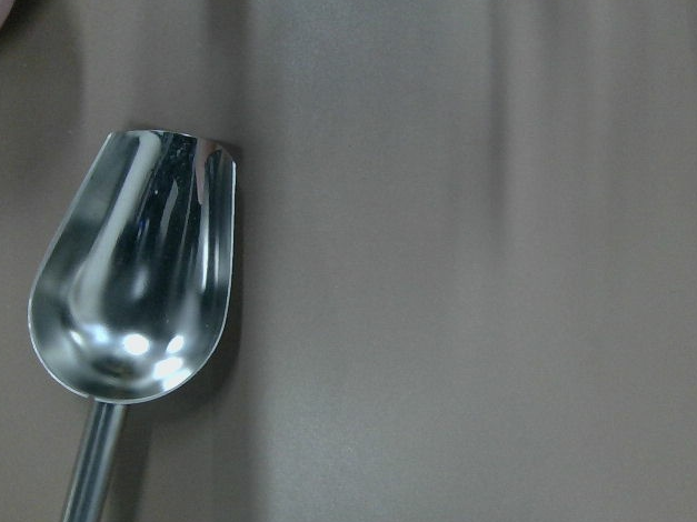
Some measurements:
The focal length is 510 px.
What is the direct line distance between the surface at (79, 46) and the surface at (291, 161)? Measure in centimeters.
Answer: approx. 13.8 cm
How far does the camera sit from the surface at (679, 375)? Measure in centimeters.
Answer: approx. 31.4 cm
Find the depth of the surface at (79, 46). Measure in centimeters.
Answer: approx. 29.3 cm
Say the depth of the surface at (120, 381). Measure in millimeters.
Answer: approx. 258 mm
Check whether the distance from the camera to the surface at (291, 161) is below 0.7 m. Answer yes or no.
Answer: yes
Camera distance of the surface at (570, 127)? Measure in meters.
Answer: approx. 0.306 m
